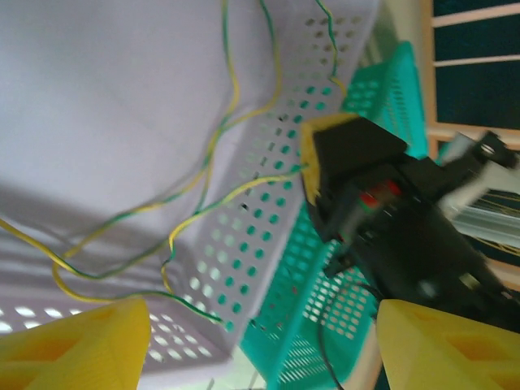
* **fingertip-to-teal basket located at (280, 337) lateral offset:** Right 1.5 cm
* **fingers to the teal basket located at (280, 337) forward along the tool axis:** 10.6 cm
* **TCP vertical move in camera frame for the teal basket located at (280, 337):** Down
